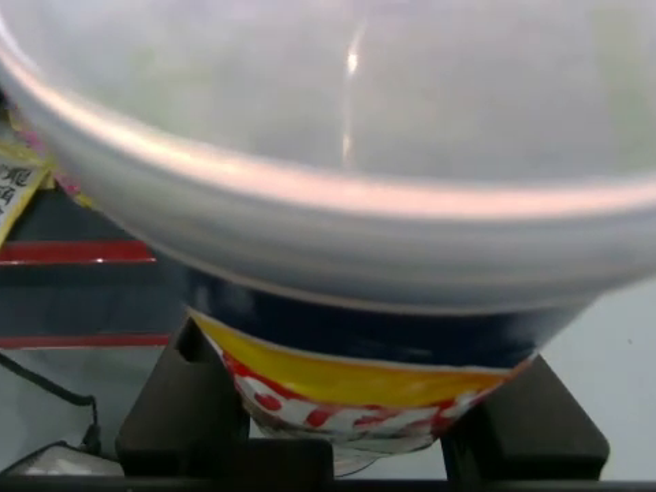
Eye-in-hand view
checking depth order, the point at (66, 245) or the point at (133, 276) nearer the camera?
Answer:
the point at (66, 245)
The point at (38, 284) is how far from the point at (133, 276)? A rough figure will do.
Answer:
23 cm
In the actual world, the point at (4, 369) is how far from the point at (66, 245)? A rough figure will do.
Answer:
56 cm
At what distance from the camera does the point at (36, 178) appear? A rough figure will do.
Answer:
71 cm
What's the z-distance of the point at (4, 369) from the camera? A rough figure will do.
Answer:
103 cm
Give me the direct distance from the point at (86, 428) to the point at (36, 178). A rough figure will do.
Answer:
61 cm
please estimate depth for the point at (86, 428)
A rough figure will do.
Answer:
100 cm
